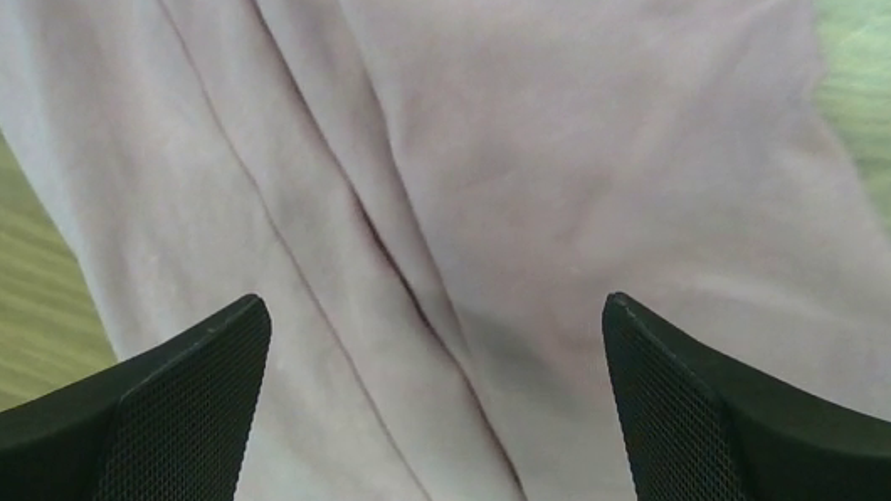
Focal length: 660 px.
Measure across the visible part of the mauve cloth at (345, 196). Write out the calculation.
True size ≈ 24.0 cm
Opposite edges: (95, 301), (810, 2)
Apparent size = √((810 - 95)² + (301 - 2)²) = 775 px
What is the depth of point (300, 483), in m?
0.229
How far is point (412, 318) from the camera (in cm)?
20.5
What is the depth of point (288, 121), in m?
0.199
